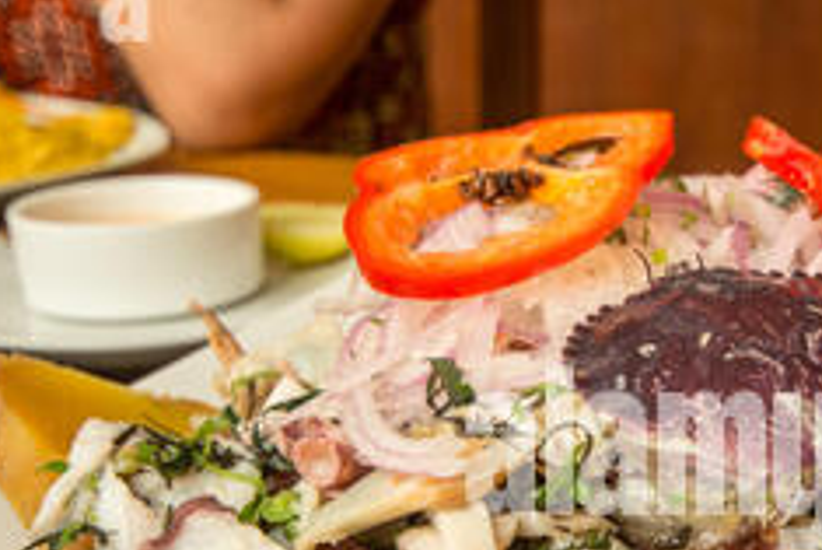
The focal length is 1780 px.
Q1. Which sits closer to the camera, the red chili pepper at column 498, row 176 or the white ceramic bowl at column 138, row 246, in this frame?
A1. the red chili pepper

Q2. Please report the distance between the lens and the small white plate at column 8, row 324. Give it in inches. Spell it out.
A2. nineteen inches

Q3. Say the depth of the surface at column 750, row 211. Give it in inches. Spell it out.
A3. fourteen inches

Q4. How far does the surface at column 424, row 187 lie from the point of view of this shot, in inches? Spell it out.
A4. fourteen inches

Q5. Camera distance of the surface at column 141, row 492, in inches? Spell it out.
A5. thirteen inches

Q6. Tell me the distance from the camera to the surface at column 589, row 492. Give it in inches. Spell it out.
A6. thirteen inches

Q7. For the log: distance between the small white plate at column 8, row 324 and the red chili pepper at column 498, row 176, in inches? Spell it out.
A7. eight inches

